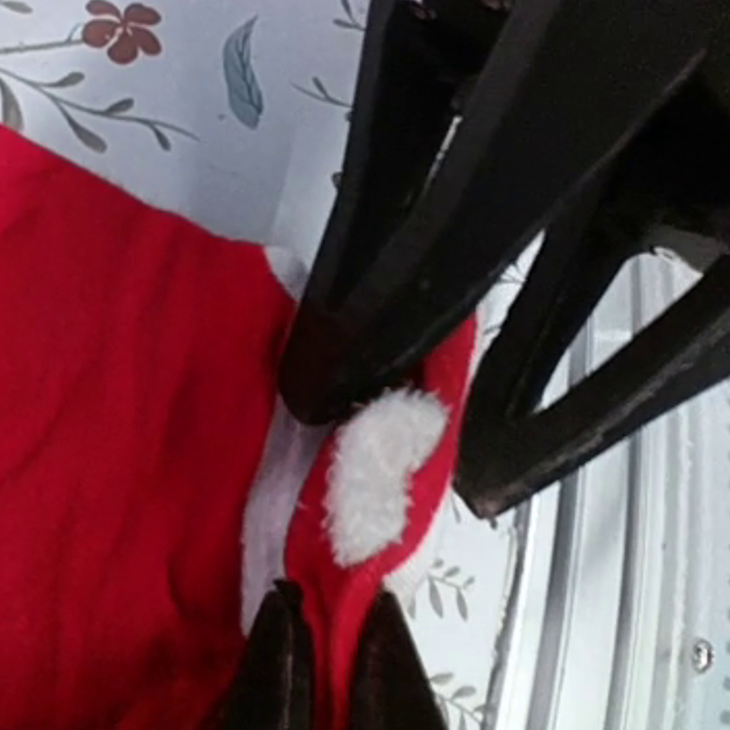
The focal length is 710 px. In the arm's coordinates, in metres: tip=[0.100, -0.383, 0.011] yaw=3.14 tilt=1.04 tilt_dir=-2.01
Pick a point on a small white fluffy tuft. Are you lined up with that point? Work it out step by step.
Small white fluffy tuft: at (396, 435)
Going straight down, the gripper lands at: (279, 613)
Offset right in the picture ≈ -0.007 m (measured in the arm's xy plane; from this camera angle, the point appears right of the landing spot)
Offset up in the picture ≈ 0.023 m
Picture right, in the arm's axes = (cos(yaw), sin(yaw)) = (cos(3.14), sin(3.14)) = (-1.000, 0.002)
Picture up, in the arm's axes = (-sin(yaw), cos(yaw)) = (-0.002, -1.000)
Move = offset right × picture right + offset up × picture up = -0.007 × (-1.000, 0.002) + 0.023 × (-0.002, -1.000) = (0.007, -0.023) m
Goal = tip + move = (0.100, -0.383) + (0.007, -0.023) = (0.107, -0.406) m
Distance to move = √(0.007² + (-0.023)²) = 0.024 m
Lined up (within 0.02 m)? 0.024 ≥ 0.02, so no
